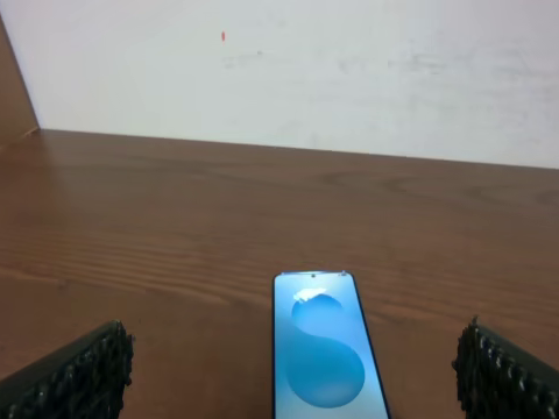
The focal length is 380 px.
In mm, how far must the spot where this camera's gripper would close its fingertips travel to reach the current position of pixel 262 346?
210

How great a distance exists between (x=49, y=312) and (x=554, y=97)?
0.66 metres

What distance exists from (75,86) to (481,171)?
66.1 centimetres

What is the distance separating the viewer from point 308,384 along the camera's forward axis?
255mm

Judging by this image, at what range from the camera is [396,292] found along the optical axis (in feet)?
1.11

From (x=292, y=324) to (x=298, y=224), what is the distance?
0.15 m

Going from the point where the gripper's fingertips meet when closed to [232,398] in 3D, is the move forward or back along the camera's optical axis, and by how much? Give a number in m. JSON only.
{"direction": "forward", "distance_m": 0.160}

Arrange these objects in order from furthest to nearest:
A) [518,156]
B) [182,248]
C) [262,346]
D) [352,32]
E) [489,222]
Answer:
[518,156]
[352,32]
[489,222]
[182,248]
[262,346]

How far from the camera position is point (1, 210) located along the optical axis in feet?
1.51

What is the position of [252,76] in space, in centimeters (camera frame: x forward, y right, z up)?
(57.5, -4.1, 20.2)

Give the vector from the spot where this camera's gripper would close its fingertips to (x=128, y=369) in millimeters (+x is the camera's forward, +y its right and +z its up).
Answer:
(3, -42, -7)

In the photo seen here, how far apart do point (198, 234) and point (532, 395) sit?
0.38 meters

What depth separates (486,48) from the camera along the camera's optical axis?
499mm

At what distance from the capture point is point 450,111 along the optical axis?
1.799 feet

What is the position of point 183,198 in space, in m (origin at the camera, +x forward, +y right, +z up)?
(0.483, -0.120, 0.014)

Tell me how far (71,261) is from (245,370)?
21.7cm

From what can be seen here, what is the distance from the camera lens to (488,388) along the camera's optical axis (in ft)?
0.26

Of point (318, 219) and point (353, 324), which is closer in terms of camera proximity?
point (353, 324)

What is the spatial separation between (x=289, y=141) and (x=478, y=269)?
0.35 m

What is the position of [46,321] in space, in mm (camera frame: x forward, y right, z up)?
(313, -189, -91)

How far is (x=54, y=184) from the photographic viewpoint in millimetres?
515

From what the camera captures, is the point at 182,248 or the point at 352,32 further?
the point at 352,32

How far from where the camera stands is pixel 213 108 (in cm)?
61.2

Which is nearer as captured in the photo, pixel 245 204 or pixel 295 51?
pixel 245 204

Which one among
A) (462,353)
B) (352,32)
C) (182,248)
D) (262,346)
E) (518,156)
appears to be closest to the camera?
(462,353)

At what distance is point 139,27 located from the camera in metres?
0.57

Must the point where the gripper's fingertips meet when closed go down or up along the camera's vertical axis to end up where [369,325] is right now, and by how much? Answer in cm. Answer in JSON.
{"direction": "down", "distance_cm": 6.1}
